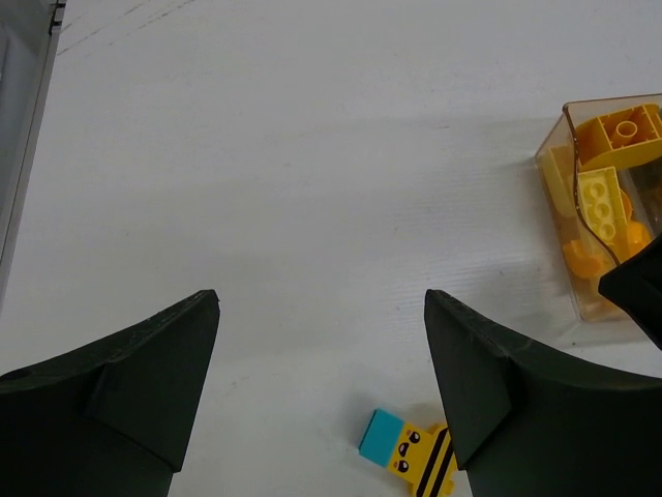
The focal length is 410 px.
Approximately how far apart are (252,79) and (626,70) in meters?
0.37

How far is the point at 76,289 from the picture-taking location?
34.0 centimetres

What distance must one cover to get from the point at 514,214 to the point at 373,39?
23.5 centimetres

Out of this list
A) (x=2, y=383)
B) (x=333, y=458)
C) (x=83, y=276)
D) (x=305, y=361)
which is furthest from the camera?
(x=83, y=276)

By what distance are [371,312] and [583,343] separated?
0.16 meters

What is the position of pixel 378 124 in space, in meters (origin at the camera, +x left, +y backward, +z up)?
(-0.042, -0.383, 0.123)

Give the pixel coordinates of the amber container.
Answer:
[600, 300]

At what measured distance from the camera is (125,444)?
3.35 inches

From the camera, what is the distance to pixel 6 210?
371 millimetres

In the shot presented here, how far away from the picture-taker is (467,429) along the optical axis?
10.2 cm

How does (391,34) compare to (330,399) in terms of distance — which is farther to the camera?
(391,34)

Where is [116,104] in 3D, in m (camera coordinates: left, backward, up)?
(0.222, -0.409, 0.153)

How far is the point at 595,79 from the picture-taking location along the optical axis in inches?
15.37

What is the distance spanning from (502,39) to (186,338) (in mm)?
441

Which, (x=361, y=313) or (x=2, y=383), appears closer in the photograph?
(x=2, y=383)

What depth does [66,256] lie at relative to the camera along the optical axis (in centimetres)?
35.2

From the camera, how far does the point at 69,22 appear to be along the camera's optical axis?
17.91 inches

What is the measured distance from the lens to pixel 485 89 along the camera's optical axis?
392 millimetres
